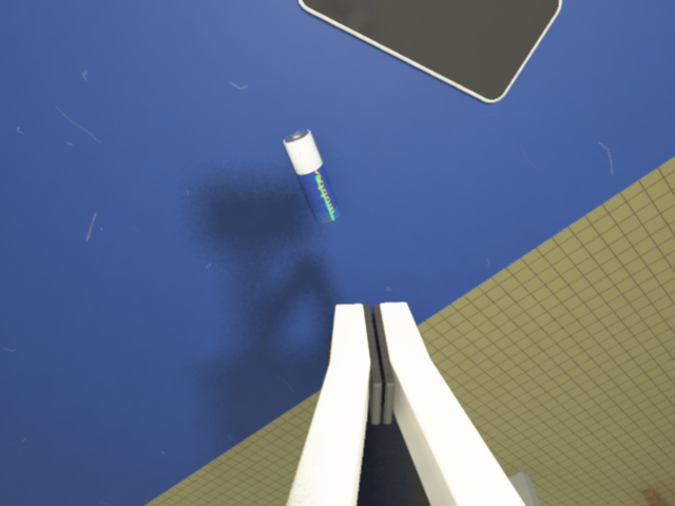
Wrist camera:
Between the battery at x=312, y=176 and pixel x=8, y=237, which is nearer the lens?
the battery at x=312, y=176
Pixel x=281, y=429 further away than pixel x=149, y=475?
yes
What's the camera's distance to pixel x=471, y=58 in cm?
29.8cm
how far away is pixel x=153, y=475 from the camera in this shot
Measure in cm.
59.3cm
